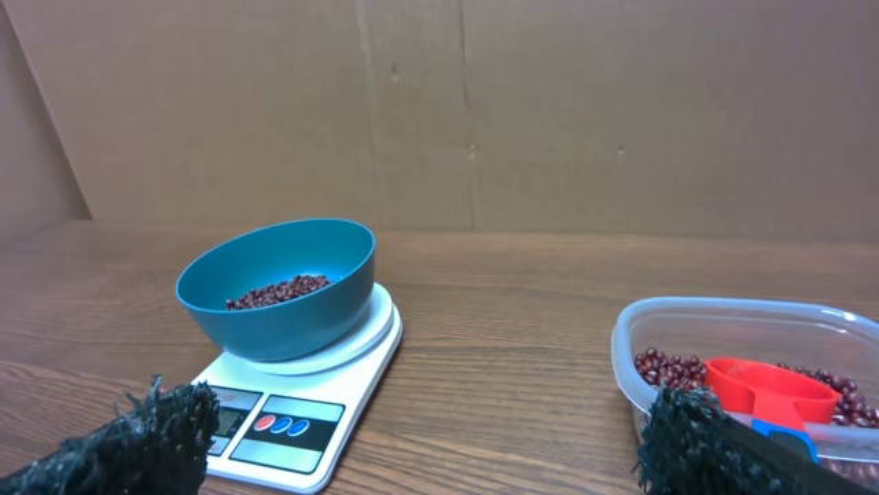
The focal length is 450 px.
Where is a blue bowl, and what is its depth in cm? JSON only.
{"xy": [319, 246], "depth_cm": 47.0}
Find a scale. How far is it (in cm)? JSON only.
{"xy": [294, 403], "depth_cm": 33.6}
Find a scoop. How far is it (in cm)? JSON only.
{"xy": [761, 391], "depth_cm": 24.2}
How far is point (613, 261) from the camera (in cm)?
52.5
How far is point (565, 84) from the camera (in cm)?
53.7
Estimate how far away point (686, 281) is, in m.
0.471
